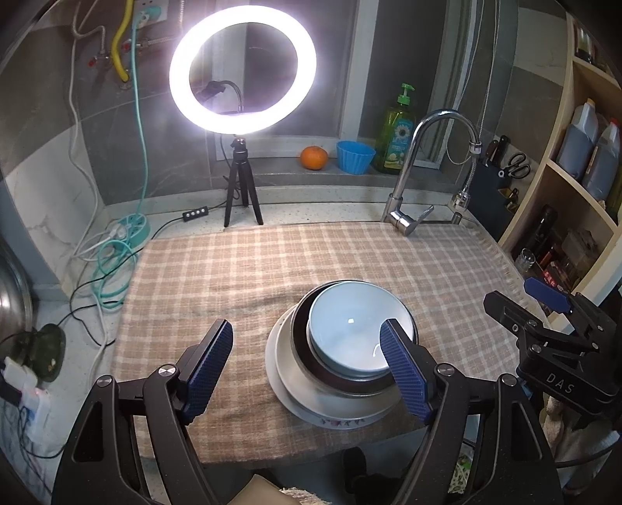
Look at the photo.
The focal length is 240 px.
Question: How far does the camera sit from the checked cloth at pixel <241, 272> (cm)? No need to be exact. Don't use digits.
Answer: forty-two centimetres

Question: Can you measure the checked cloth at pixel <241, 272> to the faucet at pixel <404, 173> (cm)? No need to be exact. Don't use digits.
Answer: forty centimetres

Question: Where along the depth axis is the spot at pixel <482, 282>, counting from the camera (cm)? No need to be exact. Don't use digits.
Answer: forty-six centimetres

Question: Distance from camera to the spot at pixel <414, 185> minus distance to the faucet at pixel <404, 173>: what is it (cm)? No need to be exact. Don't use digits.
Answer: twenty-one centimetres

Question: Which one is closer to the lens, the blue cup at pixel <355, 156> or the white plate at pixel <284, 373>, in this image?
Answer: the white plate

